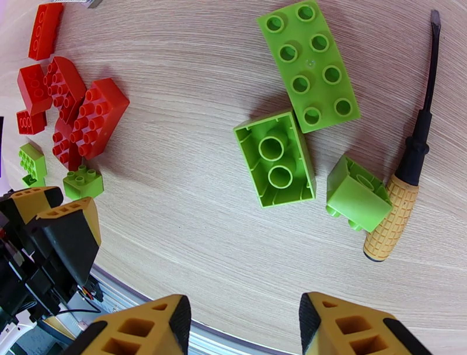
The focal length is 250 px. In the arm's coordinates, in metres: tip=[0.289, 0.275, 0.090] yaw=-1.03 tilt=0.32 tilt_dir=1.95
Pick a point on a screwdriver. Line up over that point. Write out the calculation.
Screwdriver: pixel (408, 169)
Where the gripper would land: (284, 208)
Error right in the picture ≈ 0.072 m
Error up in the picture ≈ 0.043 m
Picture right, in the arm's axes = (cos(yaw), sin(yaw)) = (cos(-1.03), sin(-1.03)) = (0.515, -0.857)
Picture up, in the arm's axes = (-sin(yaw), cos(yaw)) = (0.857, 0.515)
Move = error right × picture right + error up × picture up = 0.072 × (0.515, -0.857) + 0.043 × (0.857, 0.515) = (0.074, -0.040) m
New position = tip + move = (0.289, 0.275) + (0.074, -0.040) = (0.363, 0.235) m
Length of the move = √(0.074² + (-0.040)²) = 0.084 m
Already lined up (within 0.02 m)? 0.084 ≥ 0.02, so no
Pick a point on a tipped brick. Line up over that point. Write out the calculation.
Tipped brick: pixel (357, 194)
Where the gripper would land: (284, 208)
Error right in the picture ≈ 0.040 m
Error up in the picture ≈ 0.032 m
Picture right, in the arm's axes = (cos(yaw), sin(yaw)) = (cos(-1.03), sin(-1.03)) = (0.515, -0.857)
Picture up, in the arm's axes = (-sin(yaw), cos(yaw)) = (0.857, 0.515)
Move = error right × picture right + error up × picture up = 0.040 × (0.515, -0.857) + 0.032 × (0.857, 0.515) = (0.048, -0.018) m
New position = tip + move = (0.289, 0.275) + (0.048, -0.018) = (0.337, 0.257) m
Length of the move = √(0.048² + (-0.018)²) = 0.051 m
Already lined up (within 0.02 m)? 0.051 ≥ 0.02, so no
